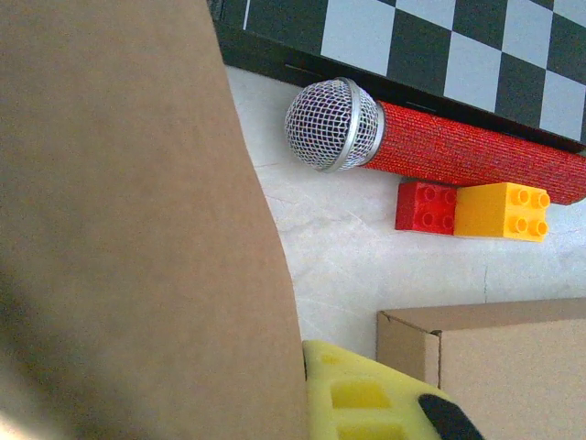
what depth is the red microphone at (439, 148) at
Maybe 0.207m.
Looking at this photo, is point (532, 219) or point (552, 236) farther from where the picture was taken?
That would be point (552, 236).
what is distance of point (484, 172) to the camera
Around 0.222m.
Of point (320, 50) and point (519, 320), is the latter farther from the camera?
yes
What is the depth value of point (438, 58)?
Point (438, 58) sits about 0.207m away.
Guess how far point (370, 258) is from the lens.
Estimated at 0.238m.
